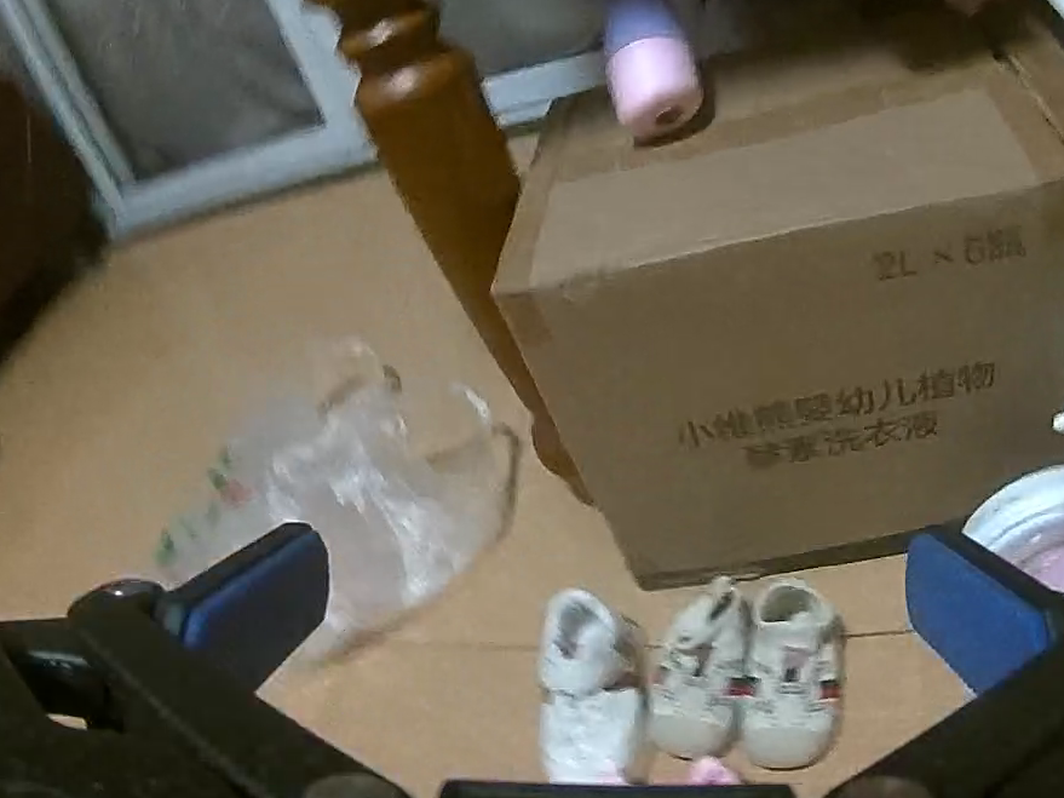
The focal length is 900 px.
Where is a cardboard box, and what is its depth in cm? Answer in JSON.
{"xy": [793, 328], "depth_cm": 53.2}
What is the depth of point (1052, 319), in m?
0.51
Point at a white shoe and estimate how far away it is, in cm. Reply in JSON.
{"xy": [793, 711], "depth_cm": 55.2}
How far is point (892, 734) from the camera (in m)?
0.55
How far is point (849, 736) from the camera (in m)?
0.56
